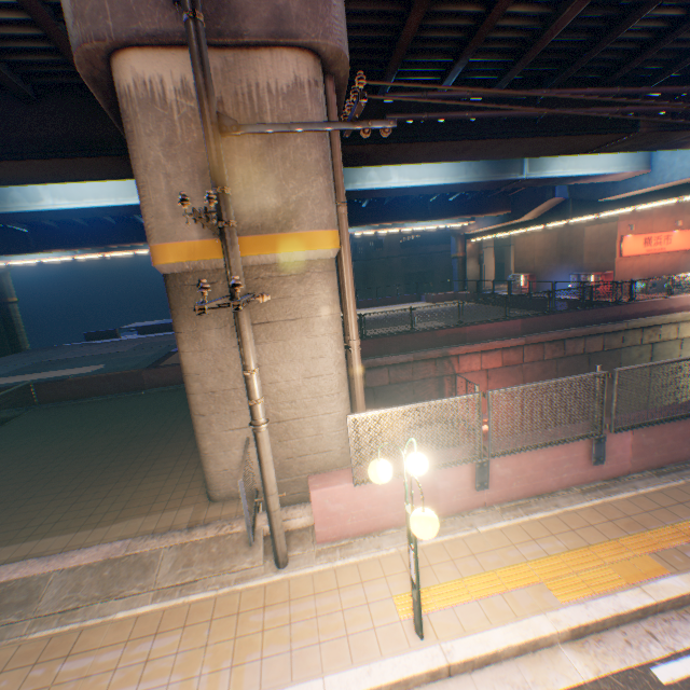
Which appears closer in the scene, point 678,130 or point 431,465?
point 431,465

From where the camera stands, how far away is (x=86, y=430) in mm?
11172

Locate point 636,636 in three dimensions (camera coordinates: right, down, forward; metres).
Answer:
(3.44, 3.44, 4.07)

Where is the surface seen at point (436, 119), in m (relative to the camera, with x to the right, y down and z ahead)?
(2.60, -6.45, 9.86)

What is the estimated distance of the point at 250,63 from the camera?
5477 millimetres

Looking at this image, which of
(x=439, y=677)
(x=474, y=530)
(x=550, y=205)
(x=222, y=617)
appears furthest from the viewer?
(x=550, y=205)

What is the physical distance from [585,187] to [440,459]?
77.4 feet

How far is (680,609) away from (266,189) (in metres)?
8.27

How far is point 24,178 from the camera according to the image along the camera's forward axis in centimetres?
977

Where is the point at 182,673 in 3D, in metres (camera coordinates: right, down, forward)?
(-1.88, 3.80, 4.00)

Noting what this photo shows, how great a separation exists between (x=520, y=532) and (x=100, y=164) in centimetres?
1284

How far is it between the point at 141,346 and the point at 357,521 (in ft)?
90.2

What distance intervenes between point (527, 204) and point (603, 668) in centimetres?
2909

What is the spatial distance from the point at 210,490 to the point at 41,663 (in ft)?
9.75

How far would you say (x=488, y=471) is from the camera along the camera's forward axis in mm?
6008

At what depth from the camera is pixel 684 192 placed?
17.7 m

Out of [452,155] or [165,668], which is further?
[452,155]

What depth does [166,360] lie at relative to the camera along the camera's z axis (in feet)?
53.7

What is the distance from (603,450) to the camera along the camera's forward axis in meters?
6.28

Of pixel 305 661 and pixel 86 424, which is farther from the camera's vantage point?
pixel 86 424

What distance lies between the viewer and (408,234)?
160 ft

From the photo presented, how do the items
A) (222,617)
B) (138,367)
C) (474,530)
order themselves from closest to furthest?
(222,617) < (474,530) < (138,367)

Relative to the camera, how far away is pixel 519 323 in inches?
697
